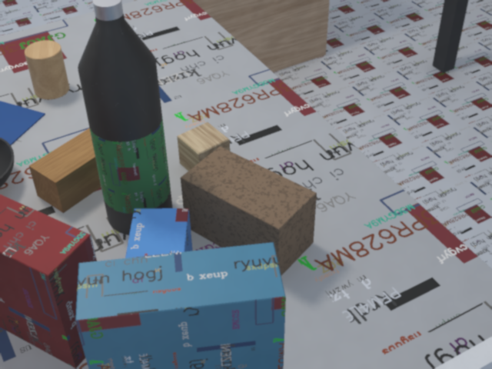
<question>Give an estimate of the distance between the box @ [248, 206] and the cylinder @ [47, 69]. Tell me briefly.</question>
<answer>The distance is about 477 millimeters.</answer>
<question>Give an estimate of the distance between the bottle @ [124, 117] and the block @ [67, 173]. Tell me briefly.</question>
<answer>The distance is about 180 millimeters.</answer>
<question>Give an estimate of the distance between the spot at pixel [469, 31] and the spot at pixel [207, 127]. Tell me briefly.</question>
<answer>The distance is about 1859 millimeters.</answer>
